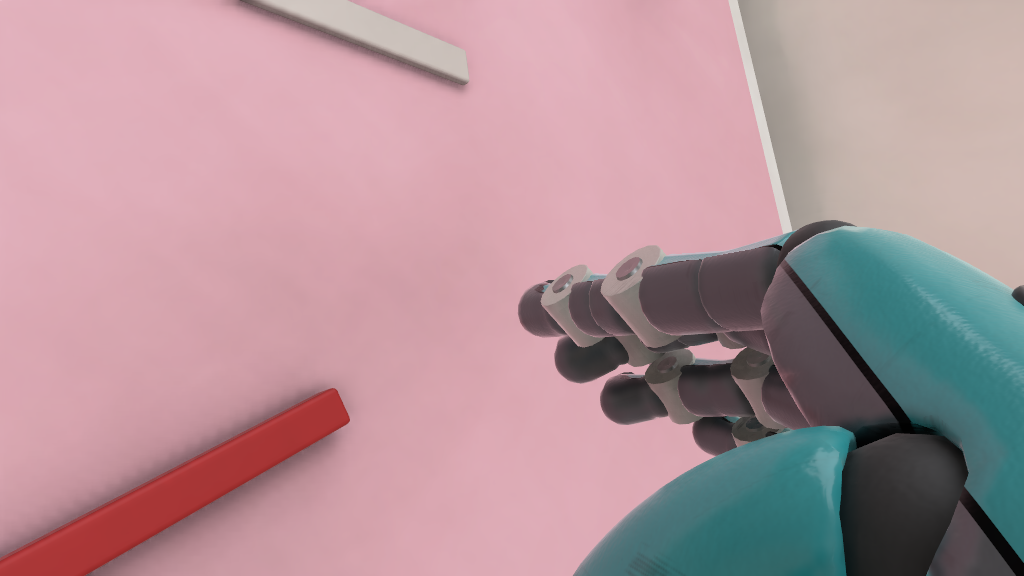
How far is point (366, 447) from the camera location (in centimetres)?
32.4

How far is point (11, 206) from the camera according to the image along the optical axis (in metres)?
0.255

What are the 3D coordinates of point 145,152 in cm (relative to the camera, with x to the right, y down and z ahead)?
(-13.1, -4.9, 29.2)

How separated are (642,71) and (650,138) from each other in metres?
0.055

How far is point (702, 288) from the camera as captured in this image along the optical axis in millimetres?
98

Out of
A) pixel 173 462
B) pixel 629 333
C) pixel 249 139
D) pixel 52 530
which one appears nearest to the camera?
pixel 629 333

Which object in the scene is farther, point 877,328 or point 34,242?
point 34,242

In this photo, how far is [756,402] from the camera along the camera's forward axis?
0.123 meters

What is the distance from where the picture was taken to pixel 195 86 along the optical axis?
31.4 centimetres

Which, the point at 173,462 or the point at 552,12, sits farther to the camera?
the point at 552,12

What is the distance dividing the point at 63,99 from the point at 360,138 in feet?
0.409

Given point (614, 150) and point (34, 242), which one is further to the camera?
point (614, 150)

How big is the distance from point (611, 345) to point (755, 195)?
56.5 cm

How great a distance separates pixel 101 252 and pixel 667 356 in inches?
8.28

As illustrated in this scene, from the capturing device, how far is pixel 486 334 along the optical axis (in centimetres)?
39.2

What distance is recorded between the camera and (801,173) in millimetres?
772

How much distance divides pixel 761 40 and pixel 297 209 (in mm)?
628

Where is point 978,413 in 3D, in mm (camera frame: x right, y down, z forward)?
(31, 8, 54)

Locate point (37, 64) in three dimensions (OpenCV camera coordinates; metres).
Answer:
(-0.159, -0.075, 0.273)

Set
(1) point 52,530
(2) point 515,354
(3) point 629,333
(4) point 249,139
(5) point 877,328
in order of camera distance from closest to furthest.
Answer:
(5) point 877,328 < (3) point 629,333 < (1) point 52,530 < (4) point 249,139 < (2) point 515,354

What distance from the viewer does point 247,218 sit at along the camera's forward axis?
31.4 centimetres

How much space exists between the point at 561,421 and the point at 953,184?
0.460 metres

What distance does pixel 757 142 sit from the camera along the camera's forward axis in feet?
2.291
